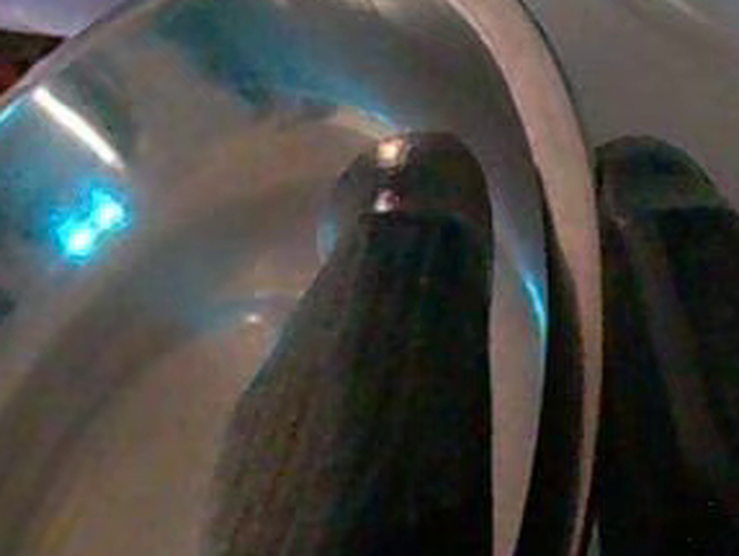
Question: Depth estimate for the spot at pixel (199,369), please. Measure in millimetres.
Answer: About 178 mm

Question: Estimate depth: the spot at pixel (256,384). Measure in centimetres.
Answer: About 7.2 cm

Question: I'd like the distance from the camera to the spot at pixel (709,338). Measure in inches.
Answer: About 2.7 in

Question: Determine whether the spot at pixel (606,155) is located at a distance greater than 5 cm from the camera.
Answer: Yes

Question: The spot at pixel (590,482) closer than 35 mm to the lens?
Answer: No

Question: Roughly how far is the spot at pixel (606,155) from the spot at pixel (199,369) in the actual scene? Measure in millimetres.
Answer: About 98 mm

